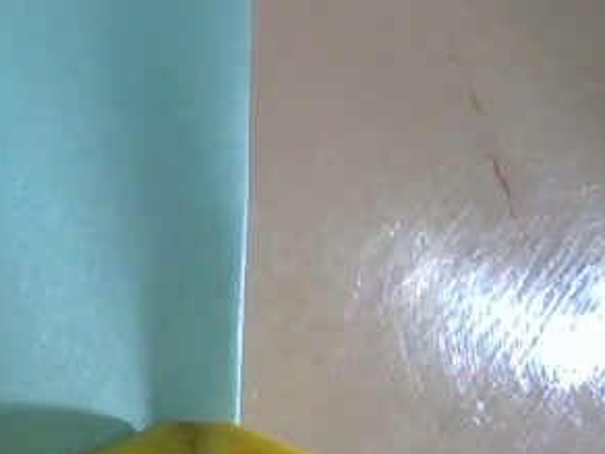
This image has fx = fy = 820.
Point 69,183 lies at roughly 0.076 metres from the camera.
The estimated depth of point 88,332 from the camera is 0.081 metres.
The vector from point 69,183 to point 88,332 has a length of 0.015 metres.
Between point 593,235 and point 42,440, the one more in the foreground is point 42,440.
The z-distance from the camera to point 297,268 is 0.108 metres.
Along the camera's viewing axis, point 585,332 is 0.188 metres out.
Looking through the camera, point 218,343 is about 0.096 metres away.
